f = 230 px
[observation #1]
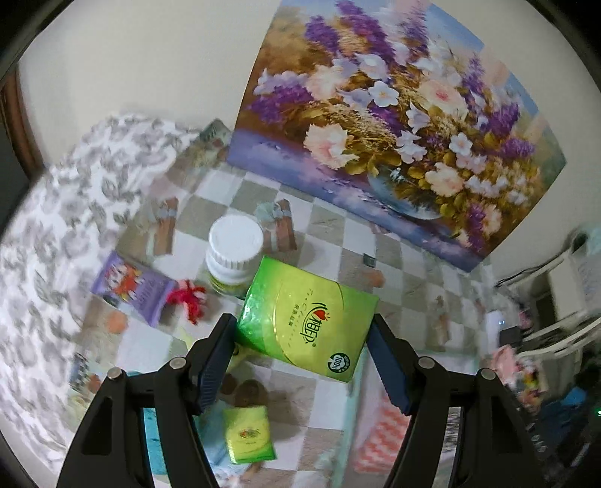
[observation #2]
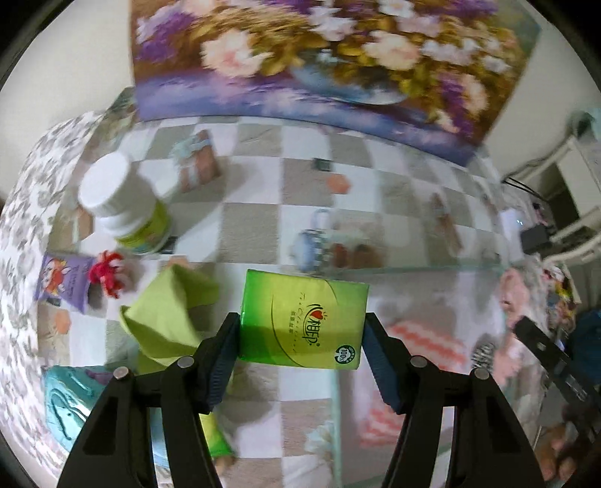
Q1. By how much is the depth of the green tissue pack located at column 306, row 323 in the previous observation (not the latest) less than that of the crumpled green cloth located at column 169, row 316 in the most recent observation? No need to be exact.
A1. 55 millimeters

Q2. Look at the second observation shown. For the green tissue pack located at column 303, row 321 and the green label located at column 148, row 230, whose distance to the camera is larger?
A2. the green label

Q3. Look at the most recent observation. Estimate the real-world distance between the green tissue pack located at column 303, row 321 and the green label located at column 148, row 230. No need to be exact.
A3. about 155 millimeters

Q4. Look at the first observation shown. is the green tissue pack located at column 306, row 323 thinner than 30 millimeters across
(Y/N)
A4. N

